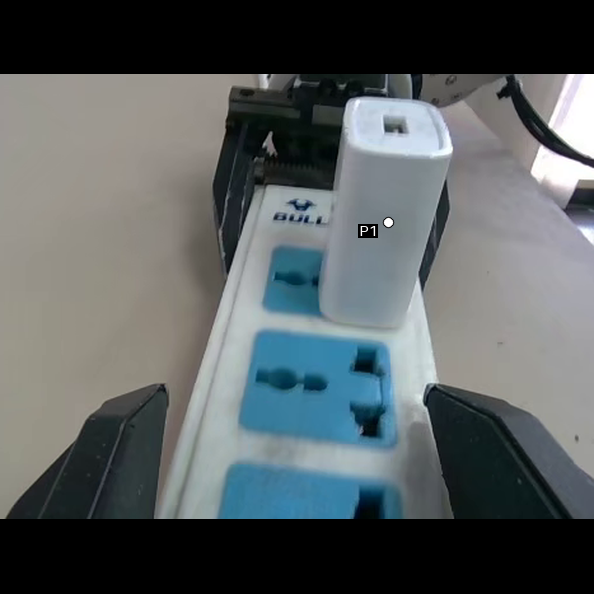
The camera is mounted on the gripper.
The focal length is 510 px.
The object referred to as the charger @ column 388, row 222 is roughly 6 cm long.
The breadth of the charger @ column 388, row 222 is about 2 cm.
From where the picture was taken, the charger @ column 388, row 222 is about 11 cm away.
